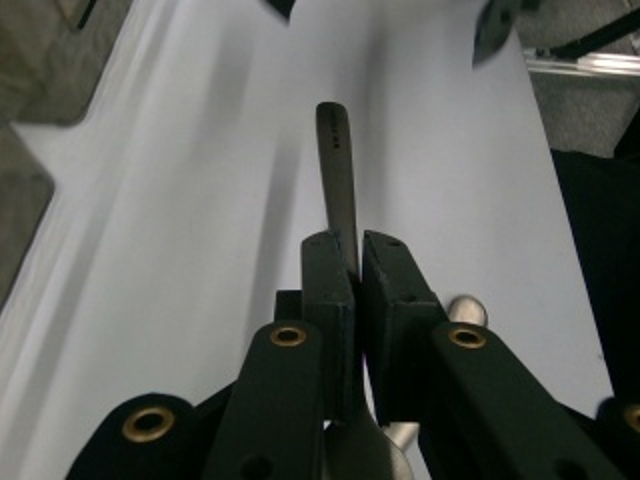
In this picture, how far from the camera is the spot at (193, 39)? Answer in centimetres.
About 27.2 cm
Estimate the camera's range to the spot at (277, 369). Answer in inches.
About 2.5 in
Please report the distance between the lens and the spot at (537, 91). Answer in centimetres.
About 119.2 cm
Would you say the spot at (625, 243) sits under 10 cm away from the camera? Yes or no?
No
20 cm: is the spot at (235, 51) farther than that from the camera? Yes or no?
Yes
